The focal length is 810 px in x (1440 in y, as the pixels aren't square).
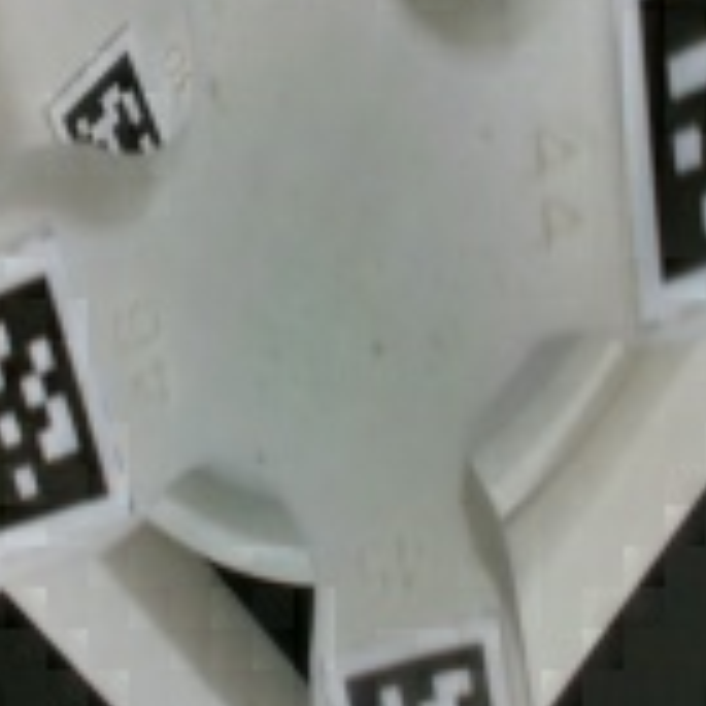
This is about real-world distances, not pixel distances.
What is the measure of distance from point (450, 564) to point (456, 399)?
15 millimetres

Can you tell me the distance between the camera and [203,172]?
0.095m

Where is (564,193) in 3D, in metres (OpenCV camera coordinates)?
(0.024, -0.010, 0.095)

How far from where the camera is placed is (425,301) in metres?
0.100

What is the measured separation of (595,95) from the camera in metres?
0.091

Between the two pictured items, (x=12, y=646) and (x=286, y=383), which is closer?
(x=286, y=383)

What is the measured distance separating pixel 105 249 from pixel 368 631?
0.154ft

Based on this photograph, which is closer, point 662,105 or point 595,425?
point 662,105

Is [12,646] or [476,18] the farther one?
[12,646]

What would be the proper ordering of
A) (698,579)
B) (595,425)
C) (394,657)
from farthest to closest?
1. (698,579)
2. (595,425)
3. (394,657)

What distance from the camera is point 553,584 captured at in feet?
0.743

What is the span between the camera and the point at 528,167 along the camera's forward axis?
0.094m

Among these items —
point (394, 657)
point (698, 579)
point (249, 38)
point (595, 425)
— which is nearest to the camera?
point (249, 38)

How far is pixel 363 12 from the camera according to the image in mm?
89

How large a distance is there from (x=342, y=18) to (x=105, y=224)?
0.033 meters

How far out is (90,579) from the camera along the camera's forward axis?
0.716 feet

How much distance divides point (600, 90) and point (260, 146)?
0.038m

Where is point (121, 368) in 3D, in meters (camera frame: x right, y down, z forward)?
(-0.030, 0.001, 0.104)

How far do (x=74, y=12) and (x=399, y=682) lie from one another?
13.3cm

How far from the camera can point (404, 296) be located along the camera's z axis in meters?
0.099

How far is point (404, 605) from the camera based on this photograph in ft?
0.374

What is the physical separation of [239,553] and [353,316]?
0.140 m

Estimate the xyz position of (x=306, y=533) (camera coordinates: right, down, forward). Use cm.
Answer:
(-0.6, 1.4, 11.1)
